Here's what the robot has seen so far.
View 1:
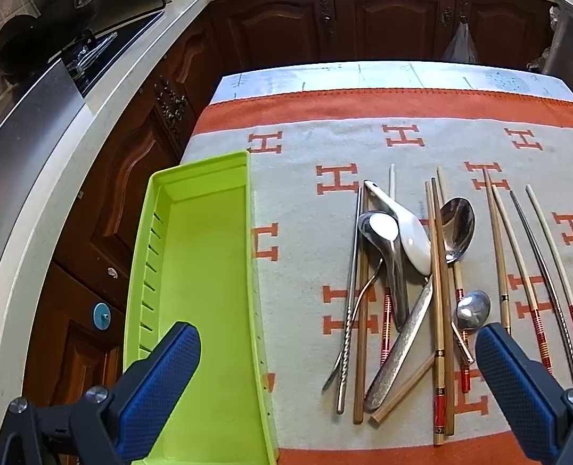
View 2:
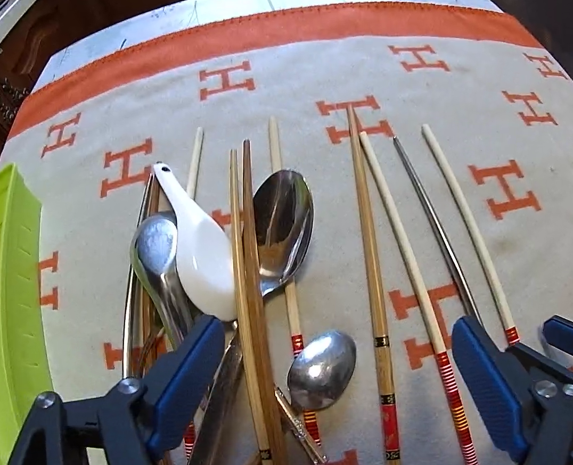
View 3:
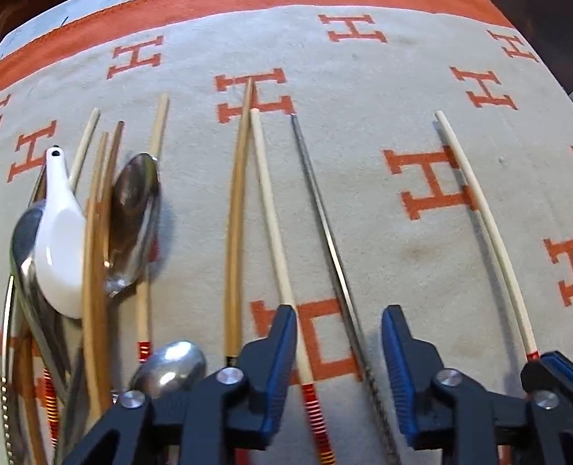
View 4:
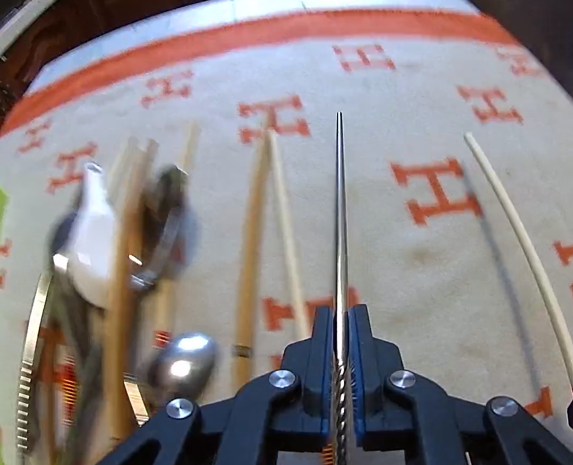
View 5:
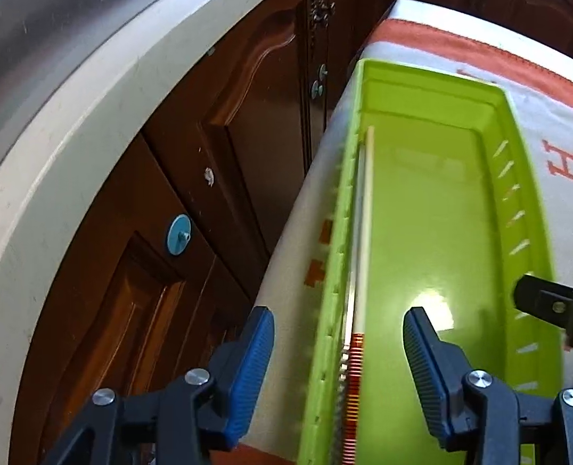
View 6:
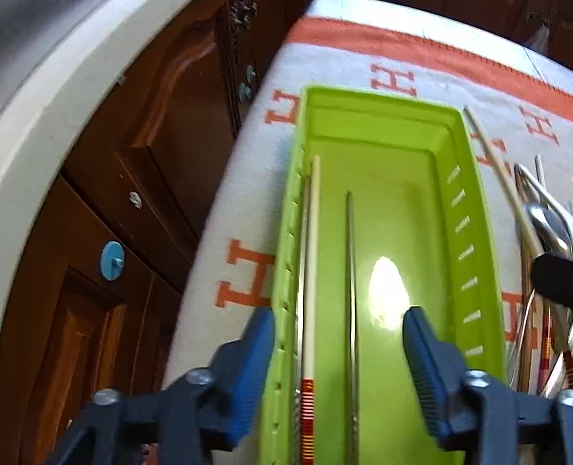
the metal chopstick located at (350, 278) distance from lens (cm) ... 19.7
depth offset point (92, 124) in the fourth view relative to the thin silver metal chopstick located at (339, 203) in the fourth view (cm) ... 7.9
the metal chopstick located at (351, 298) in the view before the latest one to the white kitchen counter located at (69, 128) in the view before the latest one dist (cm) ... 17.4
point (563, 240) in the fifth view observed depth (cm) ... 17.9
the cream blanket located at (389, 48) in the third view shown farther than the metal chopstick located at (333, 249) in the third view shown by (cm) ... 5.9
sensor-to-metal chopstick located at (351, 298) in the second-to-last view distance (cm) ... 17.1
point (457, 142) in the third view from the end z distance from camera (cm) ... 20.3
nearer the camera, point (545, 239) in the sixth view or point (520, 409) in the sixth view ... point (520, 409) in the sixth view
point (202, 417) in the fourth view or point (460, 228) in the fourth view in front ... point (202, 417) in the fourth view
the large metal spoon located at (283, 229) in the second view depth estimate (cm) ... 17.0
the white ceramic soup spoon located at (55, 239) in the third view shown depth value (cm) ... 13.4
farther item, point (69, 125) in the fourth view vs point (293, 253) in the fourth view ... point (69, 125) in the fourth view
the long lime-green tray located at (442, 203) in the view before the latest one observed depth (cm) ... 20.1
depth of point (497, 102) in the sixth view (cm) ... 28.2
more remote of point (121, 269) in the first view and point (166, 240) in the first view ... point (121, 269) in the first view
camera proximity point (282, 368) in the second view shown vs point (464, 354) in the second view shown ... point (464, 354) in the second view shown
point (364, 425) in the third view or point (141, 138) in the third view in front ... point (364, 425) in the third view
